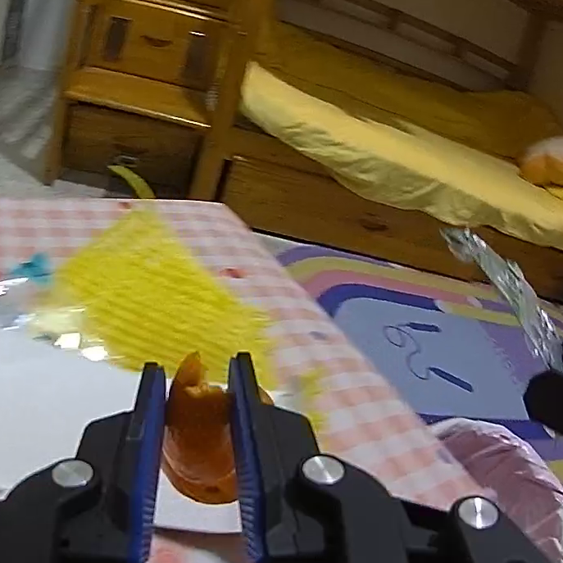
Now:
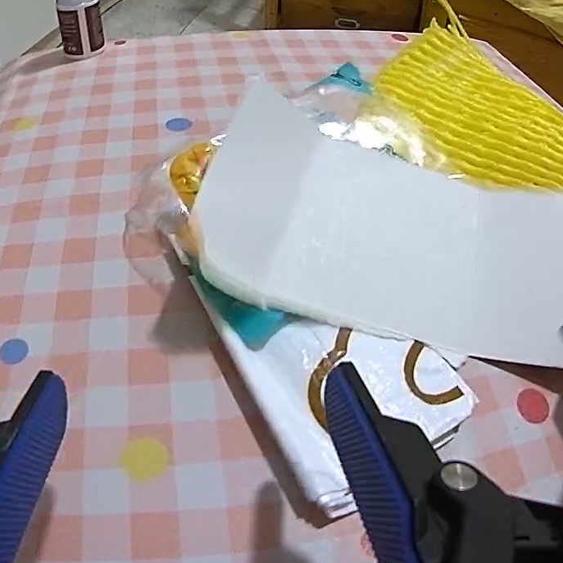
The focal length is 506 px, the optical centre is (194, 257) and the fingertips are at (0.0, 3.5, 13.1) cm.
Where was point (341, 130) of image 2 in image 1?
[14, 321]
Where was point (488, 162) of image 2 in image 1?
[147, 346]
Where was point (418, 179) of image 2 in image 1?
[69, 365]
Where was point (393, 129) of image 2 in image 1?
[60, 319]
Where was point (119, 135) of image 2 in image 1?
out of view
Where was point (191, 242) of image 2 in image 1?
out of view
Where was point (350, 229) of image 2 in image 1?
[4, 409]
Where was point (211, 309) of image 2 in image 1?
out of view
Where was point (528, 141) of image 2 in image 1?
[188, 327]
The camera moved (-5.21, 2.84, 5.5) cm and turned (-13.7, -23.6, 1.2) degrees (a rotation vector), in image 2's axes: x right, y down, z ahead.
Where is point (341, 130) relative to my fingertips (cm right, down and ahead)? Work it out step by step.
Match in image 1: (14, 321)
Lens distortion: too large to triangulate
Estimated depth ≈ 21.1 cm
Right of the camera ≈ 6.5 cm
Down from the camera ≈ -5.6 cm
From the fingertips = (right, down, depth) − fingertips = (6.5, -5.6, 21.1) − (0.0, 3.5, 13.1) = (6.5, -9.1, 8.0) cm
If I closed now, would that point be between the fingertips? no
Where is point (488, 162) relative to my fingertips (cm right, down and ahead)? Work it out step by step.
Match in image 1: (147, 346)
Lens distortion: too large to triangulate
Estimated depth ≈ 20.8 cm
Right of the camera ≈ 14.0 cm
Down from the camera ≈ -4.5 cm
From the fingertips = (right, down, depth) − fingertips = (14.0, -4.5, 20.8) − (0.0, 3.5, 13.1) = (14.0, -8.0, 7.7) cm
If I closed now, would that point be between the fingertips? no
